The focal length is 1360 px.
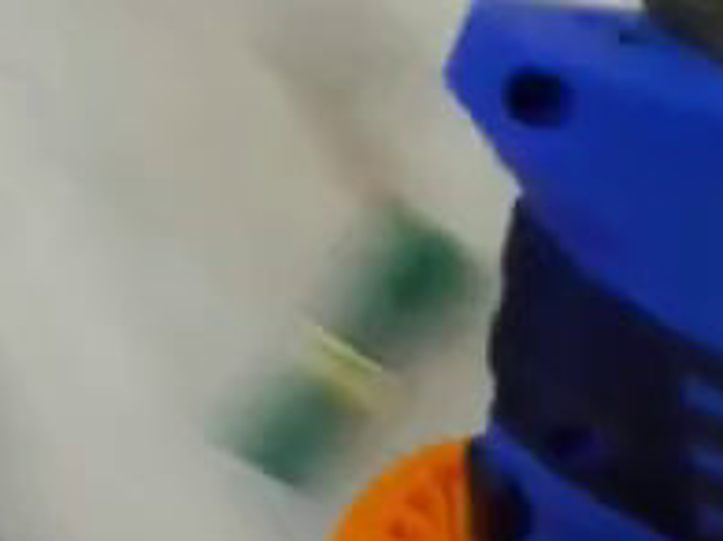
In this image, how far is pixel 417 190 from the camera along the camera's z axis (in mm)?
488

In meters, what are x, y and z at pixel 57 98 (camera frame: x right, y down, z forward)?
(-0.108, -0.062, 0.539)

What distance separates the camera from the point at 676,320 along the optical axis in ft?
0.493

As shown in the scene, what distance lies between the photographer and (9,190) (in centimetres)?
52.9

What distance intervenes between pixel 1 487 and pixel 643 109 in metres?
0.382

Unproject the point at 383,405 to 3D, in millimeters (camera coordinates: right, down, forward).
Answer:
(8, 46, 461)

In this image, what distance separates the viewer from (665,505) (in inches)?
6.16

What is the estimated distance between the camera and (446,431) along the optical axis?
45.2 cm

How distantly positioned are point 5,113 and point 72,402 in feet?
0.390

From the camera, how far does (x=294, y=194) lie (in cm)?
49.9

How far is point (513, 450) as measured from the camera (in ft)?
0.541

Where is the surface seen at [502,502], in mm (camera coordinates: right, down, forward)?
(17, 29, 166)

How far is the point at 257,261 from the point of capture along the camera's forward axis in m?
0.493

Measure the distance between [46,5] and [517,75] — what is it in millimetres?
430

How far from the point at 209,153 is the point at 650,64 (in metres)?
0.377

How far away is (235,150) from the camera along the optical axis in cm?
51.2
